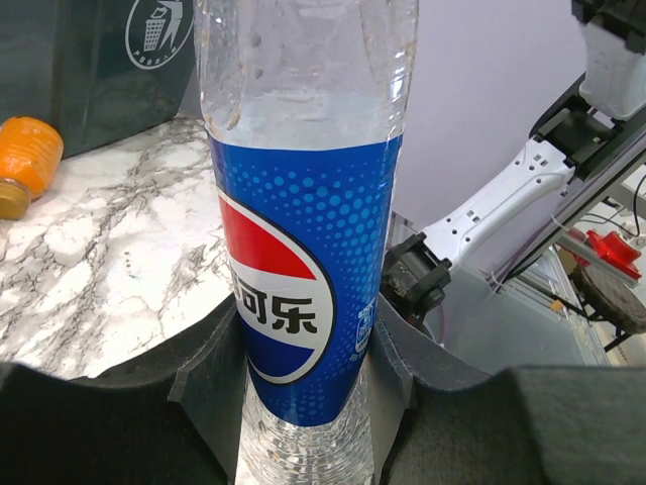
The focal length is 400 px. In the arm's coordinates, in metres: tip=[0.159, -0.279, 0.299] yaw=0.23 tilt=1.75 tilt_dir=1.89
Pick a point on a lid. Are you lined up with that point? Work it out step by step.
Lid: at (14, 197)
Going straight down, the gripper lands: below the picture
Gap right in the picture ≈ -0.245 m
Gap up in the picture ≈ 0.248 m
Picture right, in the arm's axes = (cos(yaw), sin(yaw)) = (cos(0.23), sin(0.23)) = (0.974, 0.228)
Picture up, in the arm's axes = (-sin(yaw), cos(yaw)) = (-0.228, 0.974)
Move = gap right × picture right + gap up × picture up = -0.245 × (0.974, 0.228) + 0.248 × (-0.228, 0.974) = (-0.295, 0.186) m
Goal = tip + move = (0.159, -0.279) + (-0.295, 0.186) = (-0.136, -0.093) m
Length of the move = √((-0.295)² + 0.186²) = 0.349 m
Lined up (within 0.02 m)? 0.349 ≥ 0.02, so no
